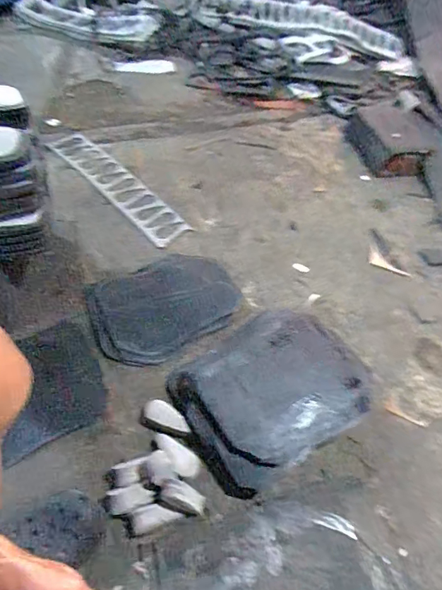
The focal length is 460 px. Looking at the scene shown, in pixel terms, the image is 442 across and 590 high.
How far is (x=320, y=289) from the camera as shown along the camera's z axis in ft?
3.017

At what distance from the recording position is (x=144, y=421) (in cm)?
72.2

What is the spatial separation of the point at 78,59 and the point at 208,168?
692 millimetres

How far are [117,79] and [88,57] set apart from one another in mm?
224

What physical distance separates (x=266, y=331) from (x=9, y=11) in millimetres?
1296

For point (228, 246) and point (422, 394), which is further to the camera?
point (228, 246)

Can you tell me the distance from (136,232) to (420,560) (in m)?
0.757

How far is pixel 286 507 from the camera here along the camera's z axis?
0.651 meters

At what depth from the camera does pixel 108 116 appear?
4.169 feet

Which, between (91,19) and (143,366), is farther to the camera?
(91,19)

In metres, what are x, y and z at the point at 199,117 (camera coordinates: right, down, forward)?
(-0.060, -0.489, 1.264)

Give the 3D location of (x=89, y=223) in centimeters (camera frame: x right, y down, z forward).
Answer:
(-26.8, -14.7, 93.8)

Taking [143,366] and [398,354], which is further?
[398,354]

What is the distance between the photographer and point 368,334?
2.836ft

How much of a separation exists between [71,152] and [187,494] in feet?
2.660

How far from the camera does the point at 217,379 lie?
737mm

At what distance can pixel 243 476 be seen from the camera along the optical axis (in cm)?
66.8

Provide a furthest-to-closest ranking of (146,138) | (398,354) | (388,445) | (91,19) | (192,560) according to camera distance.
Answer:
(91,19) → (146,138) → (398,354) → (388,445) → (192,560)

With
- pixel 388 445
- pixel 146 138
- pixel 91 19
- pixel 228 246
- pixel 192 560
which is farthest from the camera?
pixel 91 19

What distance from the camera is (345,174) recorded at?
1.152m

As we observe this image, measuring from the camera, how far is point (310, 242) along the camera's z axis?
1.005 m

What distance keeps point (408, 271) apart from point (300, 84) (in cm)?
68.7

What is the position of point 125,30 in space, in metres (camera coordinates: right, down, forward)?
(-0.303, -0.840, 1.453)
